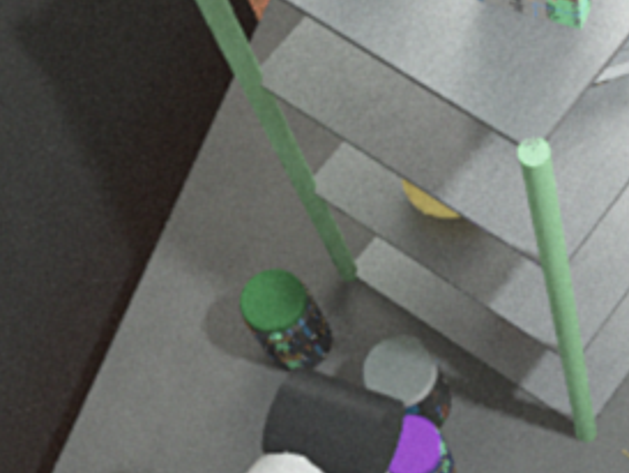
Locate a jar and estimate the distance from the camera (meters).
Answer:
(422, 462), 1.416 meters

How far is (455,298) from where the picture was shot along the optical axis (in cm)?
157.5

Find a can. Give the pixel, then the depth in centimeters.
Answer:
[408, 377], 144.1 centimeters

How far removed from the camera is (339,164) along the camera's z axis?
1439 mm

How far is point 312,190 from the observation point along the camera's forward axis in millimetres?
1429

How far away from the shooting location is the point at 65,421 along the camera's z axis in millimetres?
1737

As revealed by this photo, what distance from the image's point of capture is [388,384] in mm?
1443

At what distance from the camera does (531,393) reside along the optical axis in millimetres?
1514
